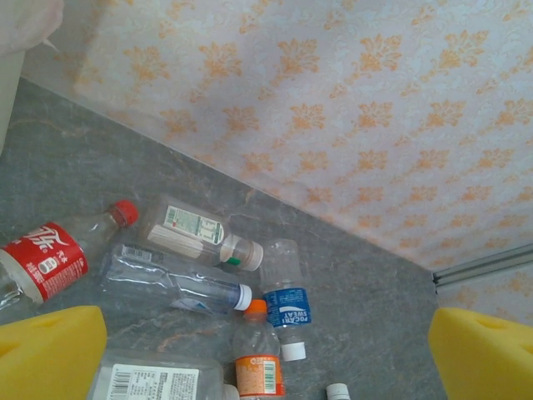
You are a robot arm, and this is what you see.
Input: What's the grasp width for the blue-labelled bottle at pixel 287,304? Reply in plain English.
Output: I'd say 2.1 inches.
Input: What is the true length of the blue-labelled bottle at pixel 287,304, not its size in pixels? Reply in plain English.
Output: 6.3 inches.
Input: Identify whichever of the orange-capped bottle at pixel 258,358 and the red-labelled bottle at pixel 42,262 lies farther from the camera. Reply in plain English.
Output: The orange-capped bottle is further away.
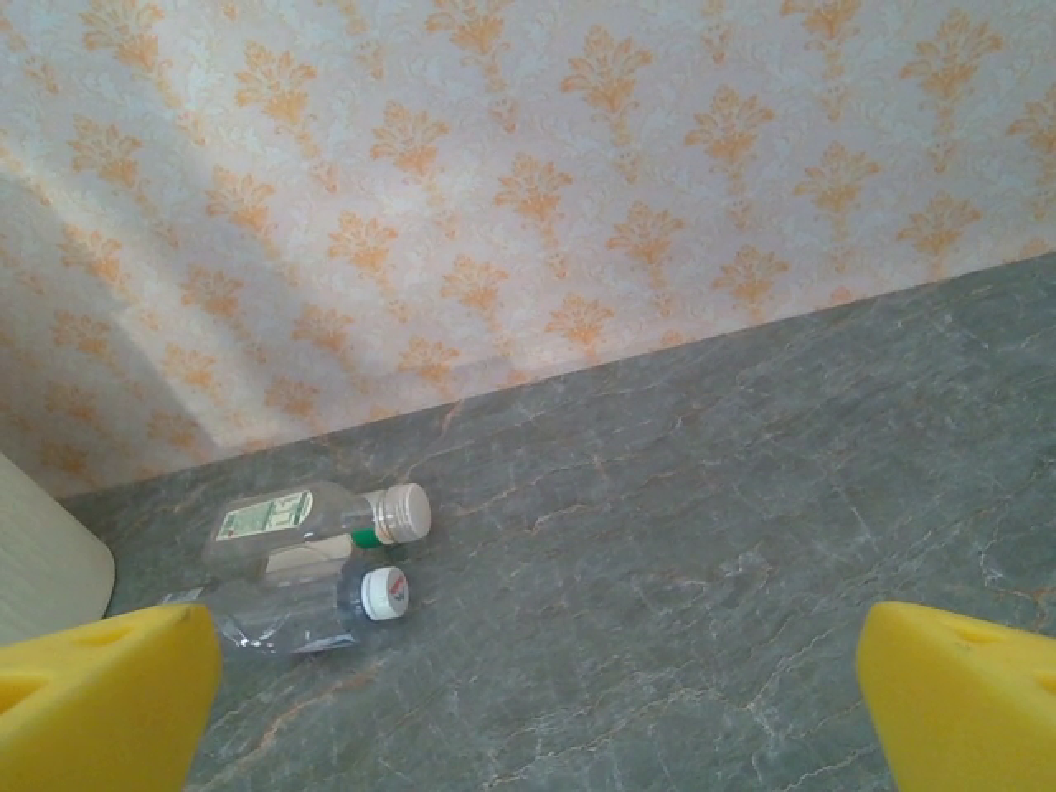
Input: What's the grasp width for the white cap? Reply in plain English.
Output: I'd say 1.2 inches.
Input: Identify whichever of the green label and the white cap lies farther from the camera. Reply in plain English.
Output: The green label is further away.
